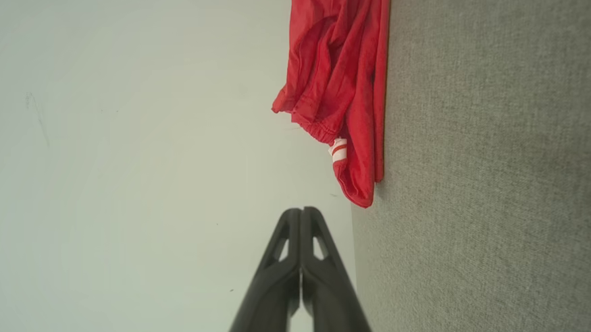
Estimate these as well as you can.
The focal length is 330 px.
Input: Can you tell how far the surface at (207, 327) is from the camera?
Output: 27.6 in
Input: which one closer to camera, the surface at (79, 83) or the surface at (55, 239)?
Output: The surface at (79, 83)
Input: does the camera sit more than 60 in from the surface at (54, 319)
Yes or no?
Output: No
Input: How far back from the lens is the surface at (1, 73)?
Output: 19.3 in
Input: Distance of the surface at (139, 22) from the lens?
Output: 19.1 in
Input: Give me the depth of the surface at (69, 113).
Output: 20.5 in
